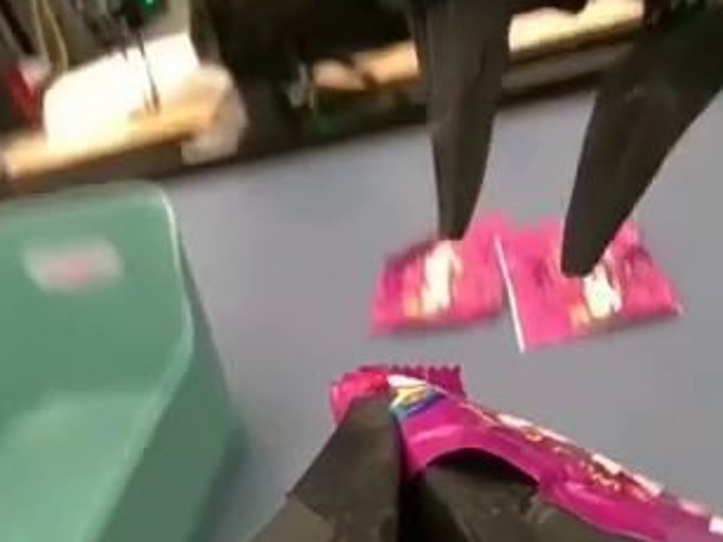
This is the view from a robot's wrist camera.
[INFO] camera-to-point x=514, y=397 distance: 35 centimeters
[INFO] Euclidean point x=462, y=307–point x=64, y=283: 21 centimeters
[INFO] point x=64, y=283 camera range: 39 centimeters
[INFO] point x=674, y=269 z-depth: 38 centimeters
